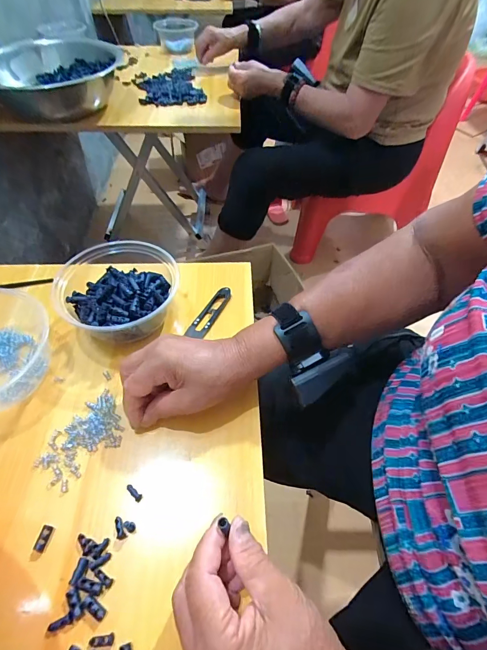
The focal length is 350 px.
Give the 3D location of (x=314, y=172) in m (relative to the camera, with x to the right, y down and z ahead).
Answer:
(0.184, -0.394, 0.912)

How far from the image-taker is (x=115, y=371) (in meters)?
0.380

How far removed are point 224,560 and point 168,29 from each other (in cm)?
128.1

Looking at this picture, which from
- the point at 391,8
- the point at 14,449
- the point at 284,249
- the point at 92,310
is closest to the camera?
the point at 14,449

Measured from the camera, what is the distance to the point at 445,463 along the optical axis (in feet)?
0.719

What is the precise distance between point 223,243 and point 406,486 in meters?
1.033

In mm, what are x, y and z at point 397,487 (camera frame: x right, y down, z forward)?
(124, 131, 277)

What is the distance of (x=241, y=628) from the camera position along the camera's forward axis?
20.0cm

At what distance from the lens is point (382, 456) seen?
311 mm

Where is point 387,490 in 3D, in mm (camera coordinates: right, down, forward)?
(122, 141, 293)

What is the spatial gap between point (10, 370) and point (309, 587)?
0.657m

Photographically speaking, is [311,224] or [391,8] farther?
[311,224]

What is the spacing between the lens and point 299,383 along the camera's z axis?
0.329 meters

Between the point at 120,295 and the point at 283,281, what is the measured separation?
0.669 meters

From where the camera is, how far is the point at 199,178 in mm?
1446

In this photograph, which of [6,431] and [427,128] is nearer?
[6,431]

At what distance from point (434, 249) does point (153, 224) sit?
118.9cm

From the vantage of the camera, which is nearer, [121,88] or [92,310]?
[92,310]

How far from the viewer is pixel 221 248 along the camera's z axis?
120.9cm

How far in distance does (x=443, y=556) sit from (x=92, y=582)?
0.837ft

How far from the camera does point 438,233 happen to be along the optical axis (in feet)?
1.004

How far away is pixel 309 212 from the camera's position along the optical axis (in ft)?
3.465

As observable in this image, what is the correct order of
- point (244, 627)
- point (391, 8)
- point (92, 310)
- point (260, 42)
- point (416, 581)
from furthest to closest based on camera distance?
1. point (260, 42)
2. point (391, 8)
3. point (92, 310)
4. point (416, 581)
5. point (244, 627)
